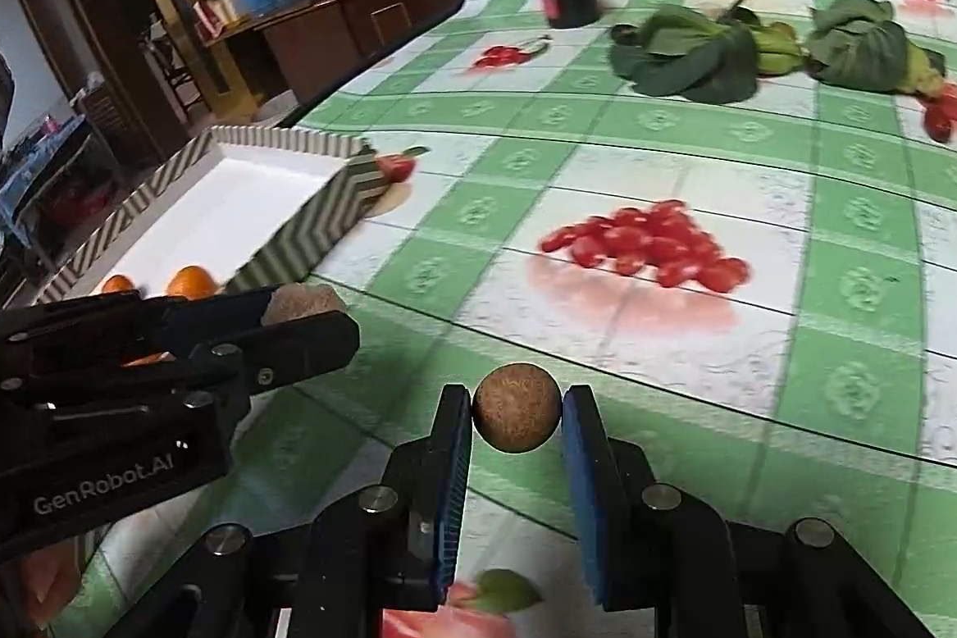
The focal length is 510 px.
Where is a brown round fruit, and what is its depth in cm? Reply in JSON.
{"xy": [518, 400], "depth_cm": 11.8}
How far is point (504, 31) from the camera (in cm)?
49.5
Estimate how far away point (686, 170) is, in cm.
25.2
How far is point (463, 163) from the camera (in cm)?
31.2
